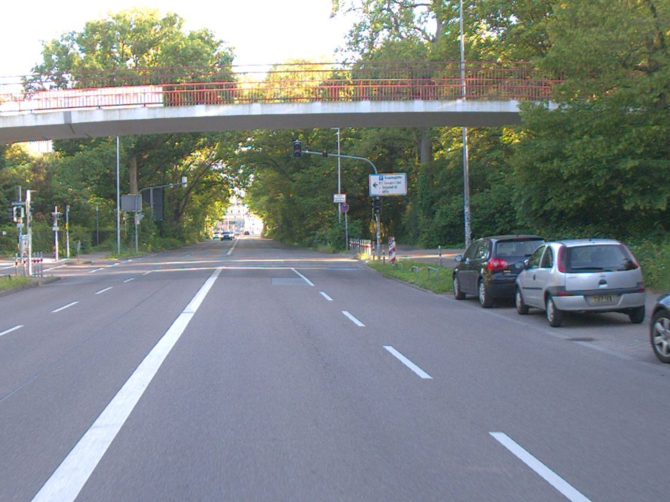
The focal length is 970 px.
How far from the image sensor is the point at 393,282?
3021 cm

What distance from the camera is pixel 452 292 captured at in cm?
2572

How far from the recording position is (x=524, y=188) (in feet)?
104

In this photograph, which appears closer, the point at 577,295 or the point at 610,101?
the point at 577,295

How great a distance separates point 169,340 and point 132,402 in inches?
194

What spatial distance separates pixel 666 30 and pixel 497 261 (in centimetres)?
916

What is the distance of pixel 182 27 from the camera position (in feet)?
255

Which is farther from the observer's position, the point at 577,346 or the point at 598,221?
the point at 598,221

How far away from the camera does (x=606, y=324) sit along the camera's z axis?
55.5ft

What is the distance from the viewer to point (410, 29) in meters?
67.7

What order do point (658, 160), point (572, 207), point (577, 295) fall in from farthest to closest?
1. point (572, 207)
2. point (658, 160)
3. point (577, 295)

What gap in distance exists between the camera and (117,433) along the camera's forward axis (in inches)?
286

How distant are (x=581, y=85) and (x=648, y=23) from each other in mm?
2175

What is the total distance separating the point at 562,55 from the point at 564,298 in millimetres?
11523

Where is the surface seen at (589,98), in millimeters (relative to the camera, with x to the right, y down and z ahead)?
(8020, -4599, 31144)

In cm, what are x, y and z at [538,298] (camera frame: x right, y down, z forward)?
(378, 85, 1840)

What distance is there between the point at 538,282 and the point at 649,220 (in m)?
11.4

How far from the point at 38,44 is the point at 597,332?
67.3m

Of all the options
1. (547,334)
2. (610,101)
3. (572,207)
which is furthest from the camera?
(572,207)

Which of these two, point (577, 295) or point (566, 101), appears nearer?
point (577, 295)

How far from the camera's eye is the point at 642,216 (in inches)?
1108

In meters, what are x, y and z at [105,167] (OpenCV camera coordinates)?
(-17.72, -6.21, 73.84)

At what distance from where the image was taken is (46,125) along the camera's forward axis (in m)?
33.0
